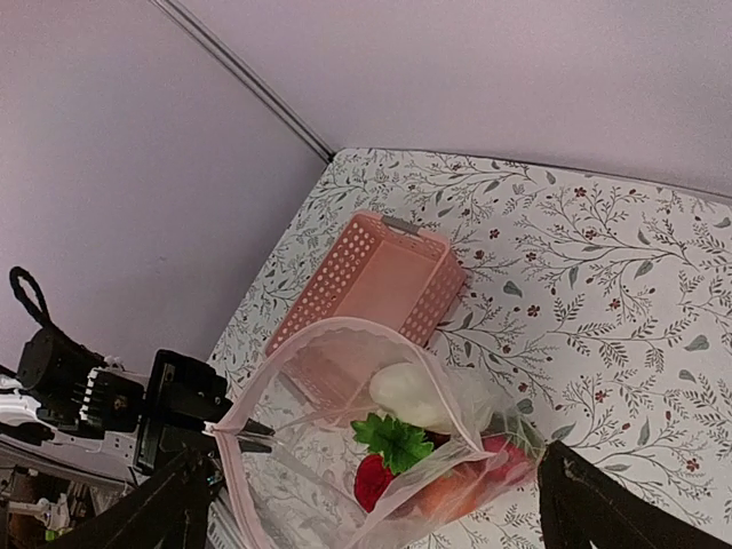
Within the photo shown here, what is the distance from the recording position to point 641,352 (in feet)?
1.192

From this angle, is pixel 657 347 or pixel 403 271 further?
pixel 403 271

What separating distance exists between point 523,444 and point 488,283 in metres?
0.235

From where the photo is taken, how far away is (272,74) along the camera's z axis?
754 millimetres

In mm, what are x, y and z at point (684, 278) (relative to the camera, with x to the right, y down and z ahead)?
(381, 7, 362)

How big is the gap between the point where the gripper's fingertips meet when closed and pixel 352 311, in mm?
560

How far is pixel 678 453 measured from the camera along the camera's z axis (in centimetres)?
28.7

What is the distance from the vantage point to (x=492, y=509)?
378mm

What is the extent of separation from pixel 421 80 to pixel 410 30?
0.335 feet

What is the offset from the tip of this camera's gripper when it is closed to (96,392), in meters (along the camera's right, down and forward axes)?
(-0.159, 0.018, 0.088)

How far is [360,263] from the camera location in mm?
673

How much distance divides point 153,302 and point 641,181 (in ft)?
3.106

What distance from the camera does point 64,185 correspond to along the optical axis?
589 mm

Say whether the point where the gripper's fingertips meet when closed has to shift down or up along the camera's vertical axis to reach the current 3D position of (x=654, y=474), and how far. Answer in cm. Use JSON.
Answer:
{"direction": "down", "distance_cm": 15.8}

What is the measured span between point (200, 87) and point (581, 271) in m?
0.802

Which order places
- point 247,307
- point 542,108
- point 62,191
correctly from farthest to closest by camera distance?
1. point 247,307
2. point 62,191
3. point 542,108

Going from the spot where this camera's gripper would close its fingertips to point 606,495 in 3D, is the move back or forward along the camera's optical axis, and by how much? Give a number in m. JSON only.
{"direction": "back", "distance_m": 0.032}

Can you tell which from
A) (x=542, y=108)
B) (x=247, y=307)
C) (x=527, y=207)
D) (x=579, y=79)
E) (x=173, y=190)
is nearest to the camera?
(x=579, y=79)

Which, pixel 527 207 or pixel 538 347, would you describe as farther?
pixel 527 207

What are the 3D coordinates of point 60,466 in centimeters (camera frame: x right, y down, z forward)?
(-73.7, 46.2, 65.0)

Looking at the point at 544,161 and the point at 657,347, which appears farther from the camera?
the point at 544,161

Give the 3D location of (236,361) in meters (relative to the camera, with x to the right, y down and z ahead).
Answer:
(-0.278, 0.189, 0.780)

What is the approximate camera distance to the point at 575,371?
0.403 metres

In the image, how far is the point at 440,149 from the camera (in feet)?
2.360

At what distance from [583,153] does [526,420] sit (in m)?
0.386

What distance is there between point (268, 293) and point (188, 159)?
342mm

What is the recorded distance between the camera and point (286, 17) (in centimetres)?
55.3
